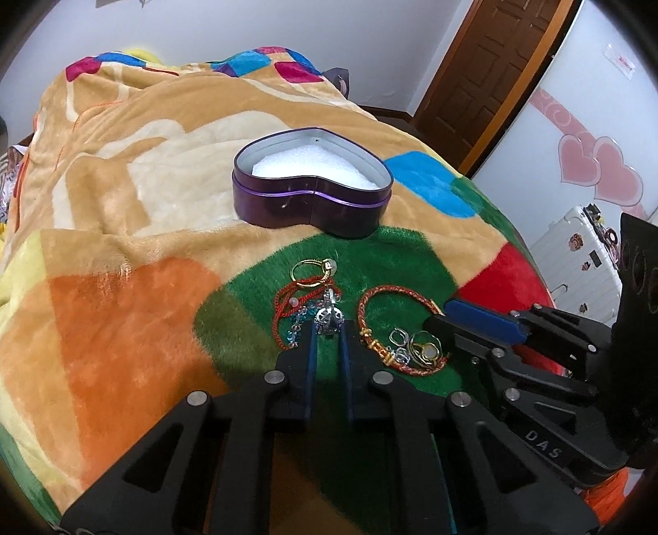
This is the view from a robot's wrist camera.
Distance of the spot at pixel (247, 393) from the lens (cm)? around 6.9 centimeters
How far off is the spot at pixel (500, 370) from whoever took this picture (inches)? around 3.4 inches
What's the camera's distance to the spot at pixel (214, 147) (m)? around 0.188 meters
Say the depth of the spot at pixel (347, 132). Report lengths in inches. around 9.5 inches
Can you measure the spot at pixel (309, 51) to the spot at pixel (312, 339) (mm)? around 1648 millimeters
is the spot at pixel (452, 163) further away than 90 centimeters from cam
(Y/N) Y
